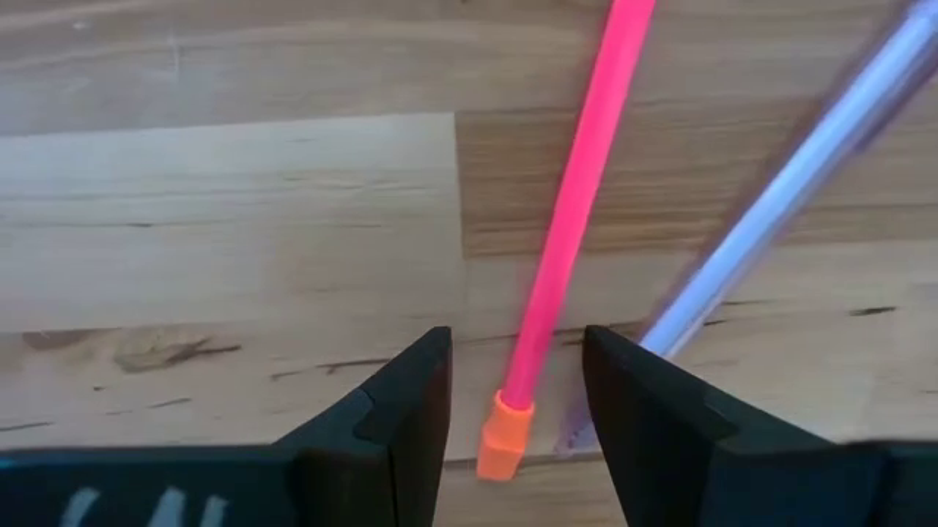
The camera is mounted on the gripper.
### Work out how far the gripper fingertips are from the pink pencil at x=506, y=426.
0.023 meters.

